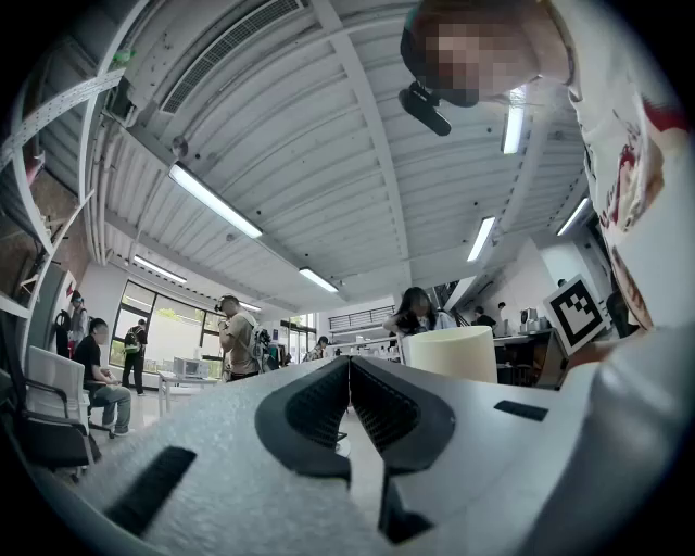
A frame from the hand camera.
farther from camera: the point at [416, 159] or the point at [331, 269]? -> point at [331, 269]
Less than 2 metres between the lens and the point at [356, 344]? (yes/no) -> no
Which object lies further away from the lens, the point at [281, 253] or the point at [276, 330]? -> point at [276, 330]
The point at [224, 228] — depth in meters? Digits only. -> 2.13
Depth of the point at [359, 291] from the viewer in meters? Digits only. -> 4.77
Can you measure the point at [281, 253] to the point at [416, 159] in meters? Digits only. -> 2.33
